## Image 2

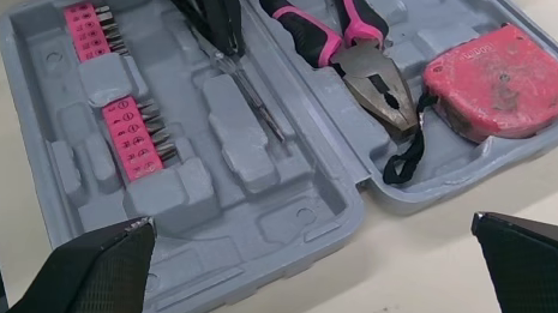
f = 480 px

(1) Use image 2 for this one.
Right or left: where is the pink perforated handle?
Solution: Left
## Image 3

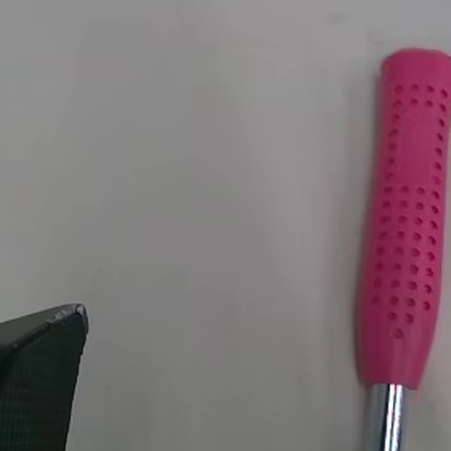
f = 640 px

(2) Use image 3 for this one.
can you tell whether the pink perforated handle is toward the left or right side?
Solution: Right
